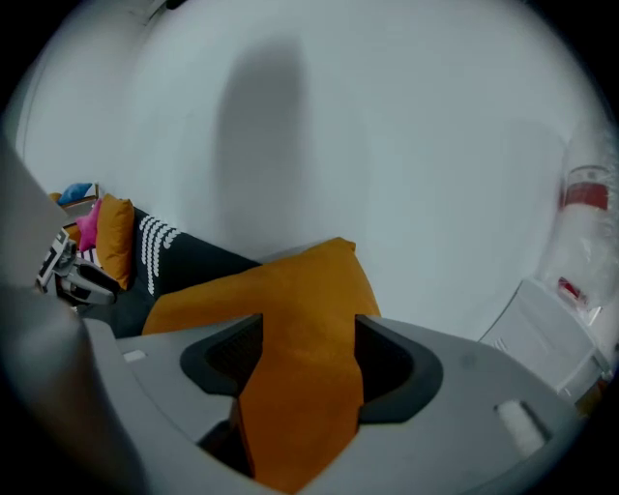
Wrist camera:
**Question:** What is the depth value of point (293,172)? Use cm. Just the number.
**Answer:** 24.8

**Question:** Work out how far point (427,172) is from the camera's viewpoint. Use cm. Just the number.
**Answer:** 18.9

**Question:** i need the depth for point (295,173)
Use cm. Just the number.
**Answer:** 24.8

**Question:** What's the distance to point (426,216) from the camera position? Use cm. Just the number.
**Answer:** 21.1

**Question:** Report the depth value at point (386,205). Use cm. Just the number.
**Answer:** 22.5

